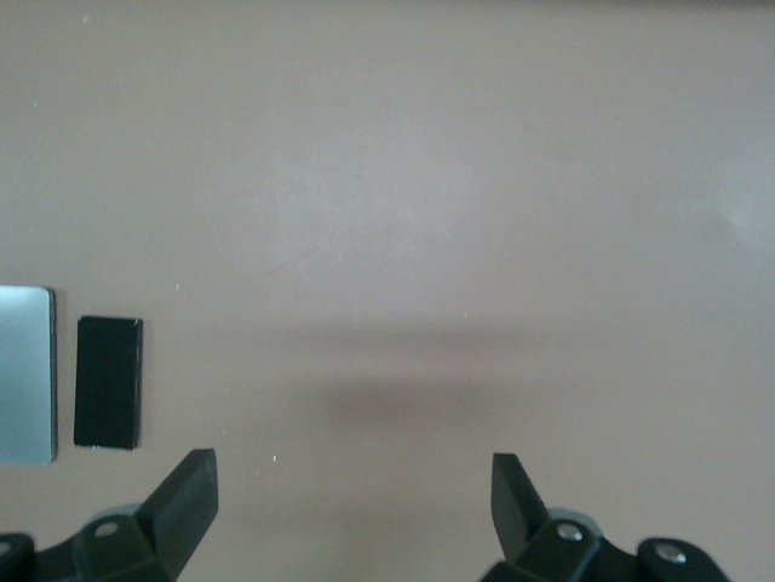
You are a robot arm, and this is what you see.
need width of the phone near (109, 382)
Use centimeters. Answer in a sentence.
A grasp on the phone near (109, 382) requires a jaw opening of about 7.8 centimeters.
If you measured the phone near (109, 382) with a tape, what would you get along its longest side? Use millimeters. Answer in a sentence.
Physically, the phone near (109, 382) is about 157 millimeters in length.
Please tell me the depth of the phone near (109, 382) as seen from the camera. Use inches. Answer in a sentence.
Seen from the camera, the phone near (109, 382) lies at a depth of 21.7 inches.
